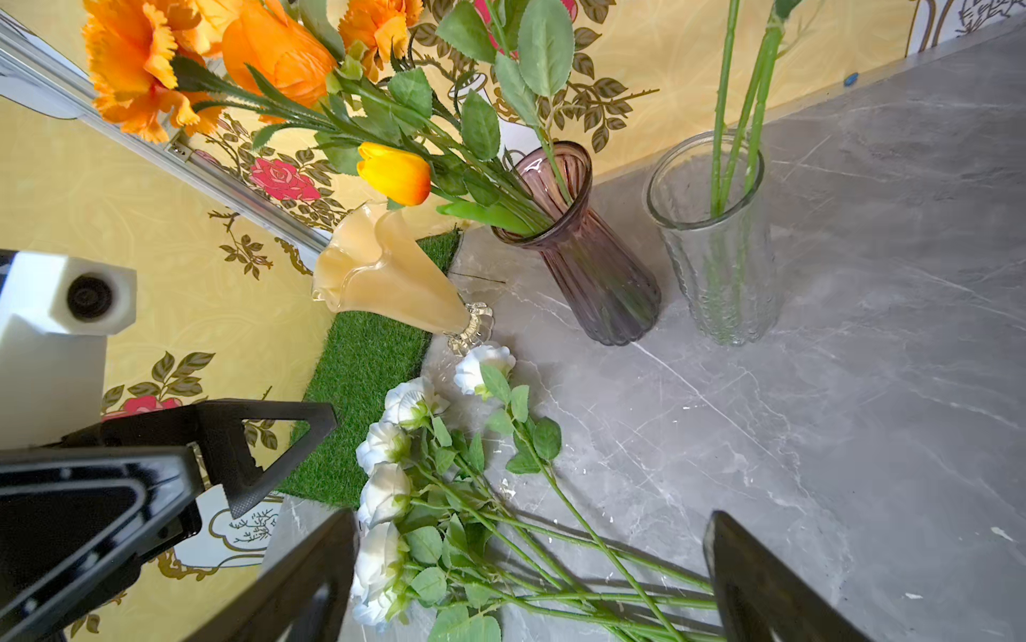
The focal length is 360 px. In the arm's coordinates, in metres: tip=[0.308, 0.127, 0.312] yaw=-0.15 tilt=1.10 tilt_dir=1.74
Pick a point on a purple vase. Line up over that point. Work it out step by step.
Purple vase: at (607, 286)
Going straight down, the gripper lands at: (706, 551)
Gap right in the picture ~ -0.025 m
Gap up in the picture ~ 0.206 m
Picture right, in the arm's axes = (cos(yaw), sin(yaw)) = (cos(-0.15), sin(-0.15)) = (0.989, -0.149)
Picture up, in the arm's axes = (-sin(yaw), cos(yaw)) = (0.149, 0.989)
Move = gap right * picture right + gap up * picture up = -0.025 * (0.989, -0.149) + 0.206 * (0.149, 0.989) = (0.006, 0.207) m
Target = tip + move = (0.308, 0.127) + (0.006, 0.207) = (0.314, 0.334) m
Distance to move = sqrt(0.006**2 + 0.207**2) = 0.207 m
Lined up before moving (within 0.02 m)? 0.207 >= 0.02, so no
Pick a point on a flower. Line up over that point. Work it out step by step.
Flower: at (397, 172)
Going straight down, the gripper lands at: (706, 551)
Gap right in the picture ~ -0.088 m
Gap up in the picture ~ 0.182 m
Picture right, in the arm's axes = (cos(yaw), sin(yaw)) = (cos(-0.15), sin(-0.15)) = (0.989, -0.149)
Picture up, in the arm's axes = (-sin(yaw), cos(yaw)) = (0.149, 0.989)
Move = gap right * picture right + gap up * picture up = -0.088 * (0.989, -0.149) + 0.182 * (0.149, 0.989) = (-0.060, 0.193) m
Target = tip + move = (0.308, 0.127) + (-0.060, 0.193) = (0.248, 0.320) m
Distance to move = sqrt((-0.060)**2 + 0.193**2) = 0.202 m
Lined up before moving (within 0.02 m)? 0.202 >= 0.02, so no
